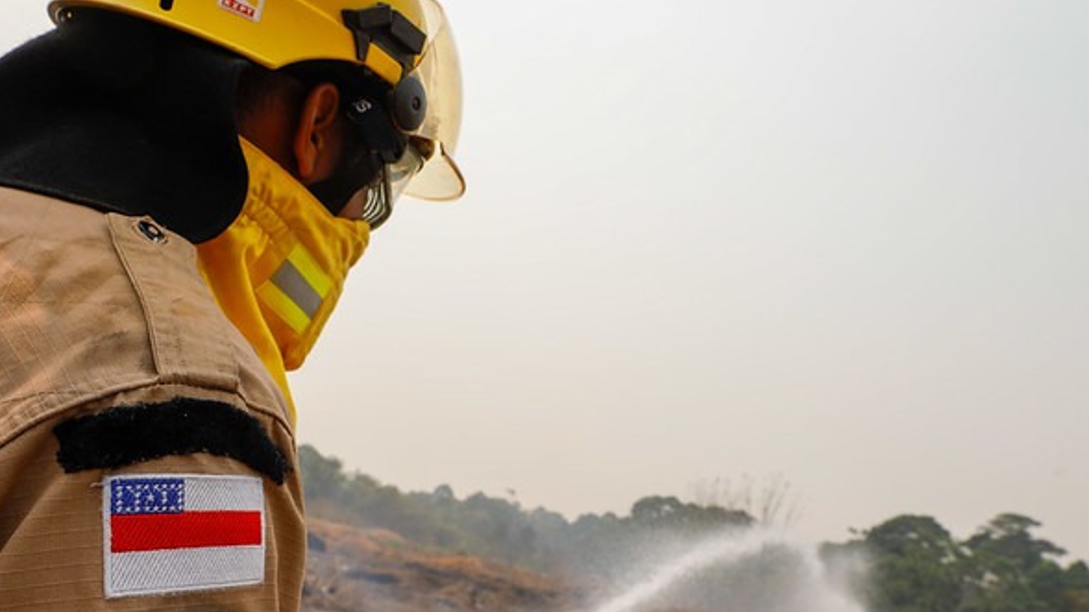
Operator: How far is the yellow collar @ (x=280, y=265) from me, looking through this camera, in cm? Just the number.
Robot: 66.7
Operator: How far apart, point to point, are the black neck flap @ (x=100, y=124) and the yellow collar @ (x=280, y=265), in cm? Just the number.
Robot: 15.1
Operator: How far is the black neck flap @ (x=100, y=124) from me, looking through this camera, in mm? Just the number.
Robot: 590
